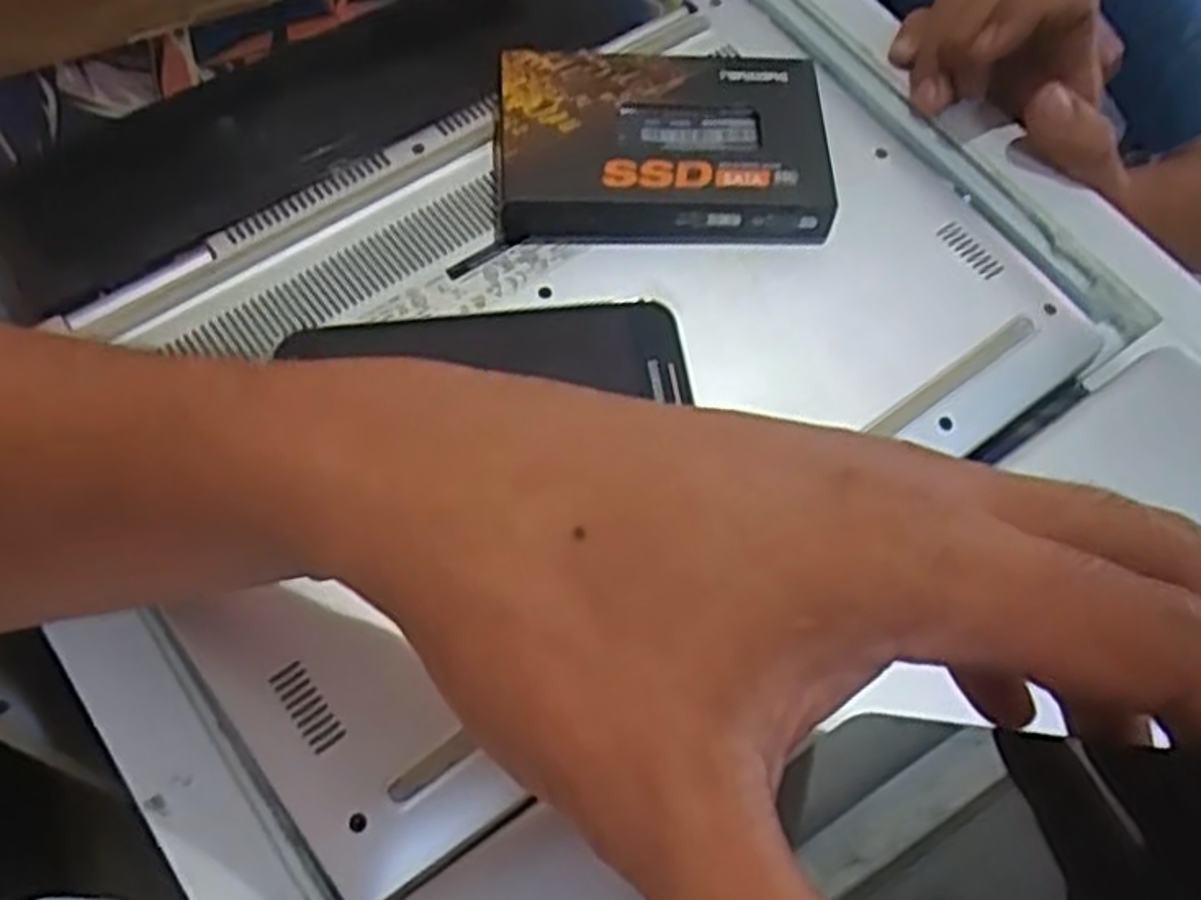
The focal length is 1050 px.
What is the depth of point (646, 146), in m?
0.359
